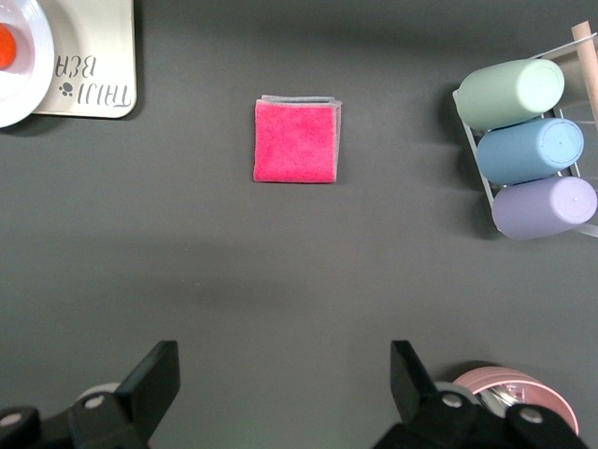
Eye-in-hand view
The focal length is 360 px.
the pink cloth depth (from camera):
20.1 inches
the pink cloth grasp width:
4.6 inches
